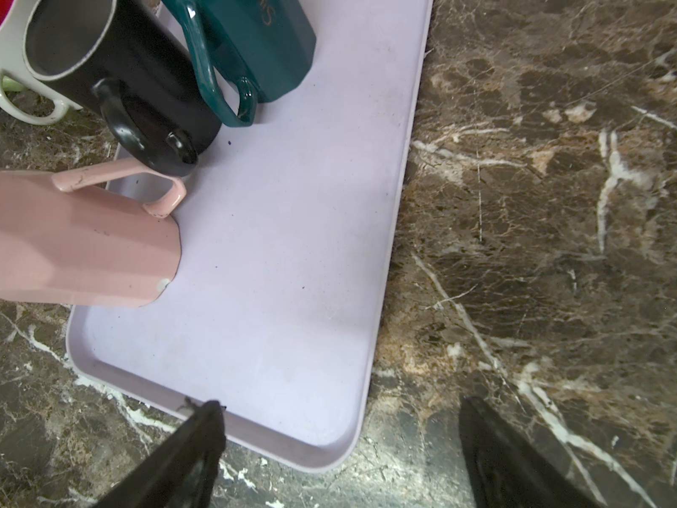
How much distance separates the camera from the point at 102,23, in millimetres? Approx. 167 millimetres
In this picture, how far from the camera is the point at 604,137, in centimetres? Approx. 16.9 centimetres
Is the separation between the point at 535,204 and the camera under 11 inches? Yes
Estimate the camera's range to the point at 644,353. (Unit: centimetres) Approx. 14.8 centimetres
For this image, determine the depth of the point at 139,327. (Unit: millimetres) Approx. 246 millimetres
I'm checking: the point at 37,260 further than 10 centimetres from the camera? Yes
